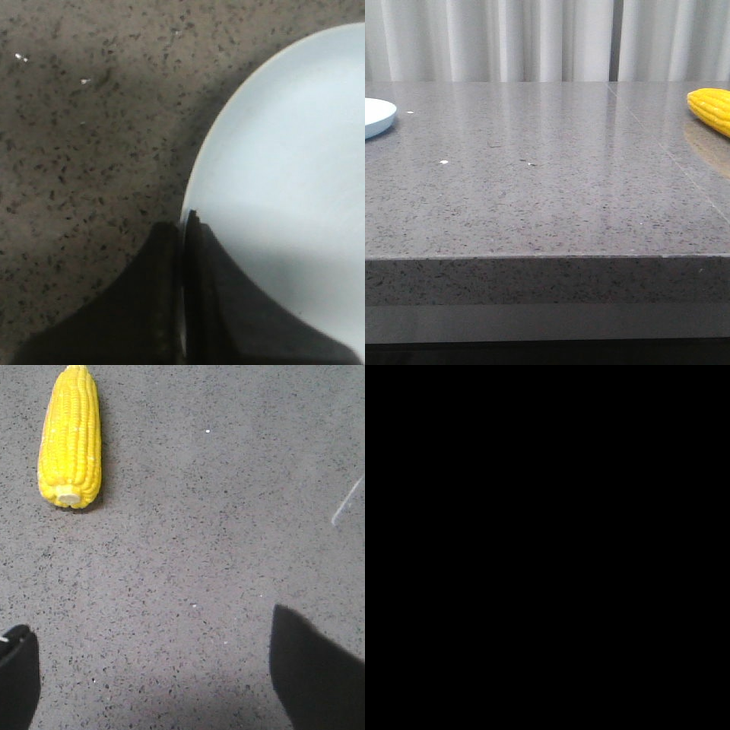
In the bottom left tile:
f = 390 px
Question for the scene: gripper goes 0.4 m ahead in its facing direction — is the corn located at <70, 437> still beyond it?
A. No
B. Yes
A.
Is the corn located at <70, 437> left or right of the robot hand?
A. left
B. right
A.
